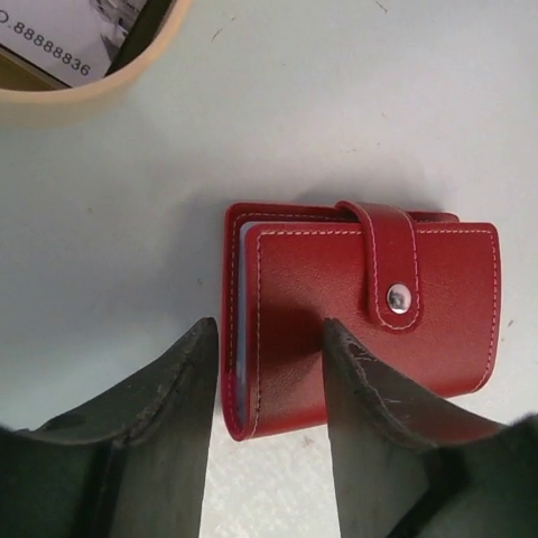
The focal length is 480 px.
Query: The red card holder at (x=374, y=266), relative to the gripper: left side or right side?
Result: Right
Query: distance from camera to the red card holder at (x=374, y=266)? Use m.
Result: 0.155 meters
